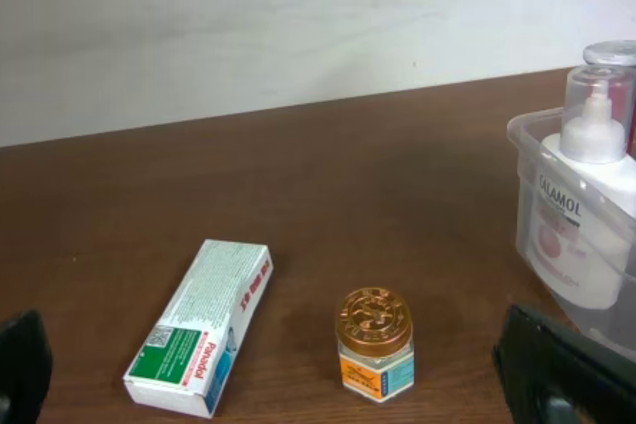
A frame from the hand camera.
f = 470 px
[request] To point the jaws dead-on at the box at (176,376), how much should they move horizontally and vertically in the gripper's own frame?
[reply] 0.055 m to the left / 0.140 m down
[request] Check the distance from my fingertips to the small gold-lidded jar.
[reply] Around 0.159 m
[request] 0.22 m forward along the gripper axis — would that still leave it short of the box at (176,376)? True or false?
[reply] False
